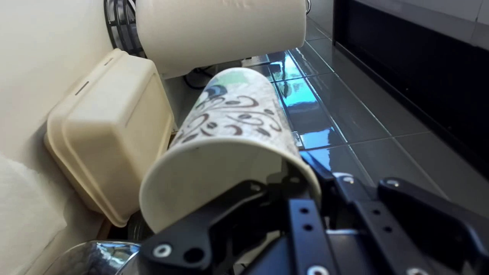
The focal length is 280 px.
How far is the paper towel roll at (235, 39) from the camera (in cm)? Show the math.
True size: about 28.0 cm
Edge pixels: (139, 39), (304, 39)
Size in the image = 304 - 139 = 165 px
Depth = focal length * true size / size in the image = 280 * 28.0 / 165 = 47.5 cm
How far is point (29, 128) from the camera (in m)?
0.257
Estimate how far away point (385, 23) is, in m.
0.795
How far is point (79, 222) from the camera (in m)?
0.309
